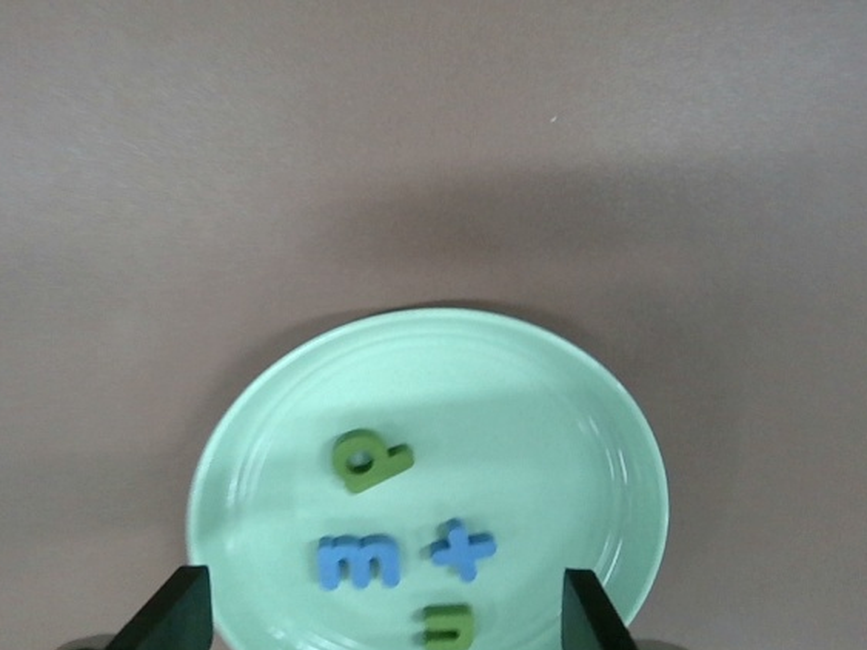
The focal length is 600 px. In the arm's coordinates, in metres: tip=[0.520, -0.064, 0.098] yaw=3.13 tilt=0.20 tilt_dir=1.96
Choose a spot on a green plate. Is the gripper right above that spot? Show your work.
Green plate: pixel (533, 447)
Going straight down, the gripper lands at: (381, 463)
Gap right in the image ≈ 0.067 m
Gap up in the image ≈ 0.001 m
Image right, in the arm's axes = (cos(yaw), sin(yaw)) = (cos(3.13), sin(3.13)) = (-1.000, 0.012)
Image up, in the arm's axes = (-sin(yaw), cos(yaw)) = (-0.012, -1.000)
Move = gap right · image right + gap up · image up = 0.067 · (-1.000, 0.012) + 0.001 · (-0.012, -1.000) = (-0.067, 0.000) m
Target = tip + move = (0.520, -0.064) + (-0.067, 0.000) = (0.453, -0.064) m
Length of the move = √((-0.067)² + 0.000²) = 0.067 m
Lined up (within 0.02 m)? 0.067 ≥ 0.02, so no
